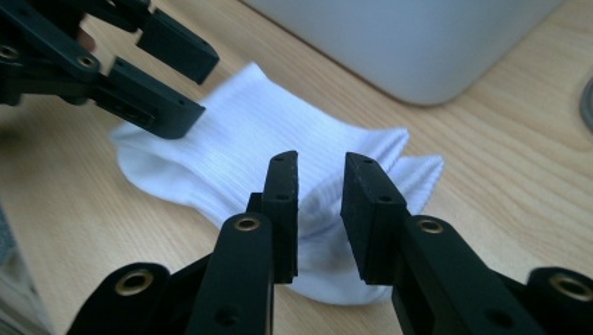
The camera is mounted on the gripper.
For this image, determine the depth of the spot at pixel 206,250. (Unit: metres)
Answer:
0.152m
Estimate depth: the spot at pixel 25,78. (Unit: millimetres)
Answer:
111mm
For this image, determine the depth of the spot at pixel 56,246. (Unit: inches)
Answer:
6.2in
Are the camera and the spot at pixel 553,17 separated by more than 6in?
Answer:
yes
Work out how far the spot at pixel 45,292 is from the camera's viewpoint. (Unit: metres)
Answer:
0.146m
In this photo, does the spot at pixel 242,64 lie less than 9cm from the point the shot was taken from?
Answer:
no
